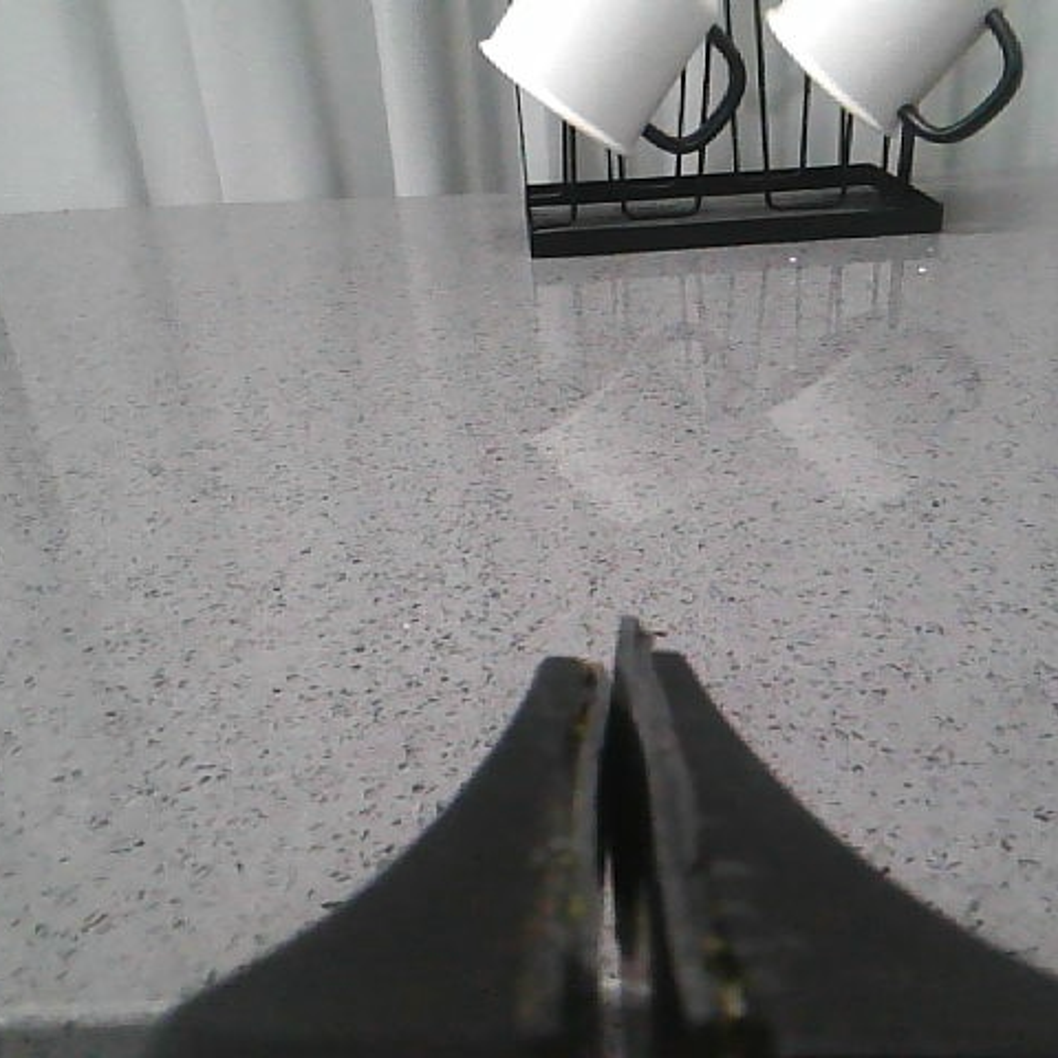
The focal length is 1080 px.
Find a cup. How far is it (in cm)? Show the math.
Location: (876, 54)
Opposite edges: (805, 71), (1021, 71)
Apparent size = 1021 - 805 = 216 px
True size ≈ 10.3 cm
Distance from the camera = focal length * true size / apparent size = 1080 * 10.3 / 216 = 51.5 cm
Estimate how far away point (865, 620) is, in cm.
26.3
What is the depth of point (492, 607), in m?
0.28
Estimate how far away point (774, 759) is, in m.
0.22
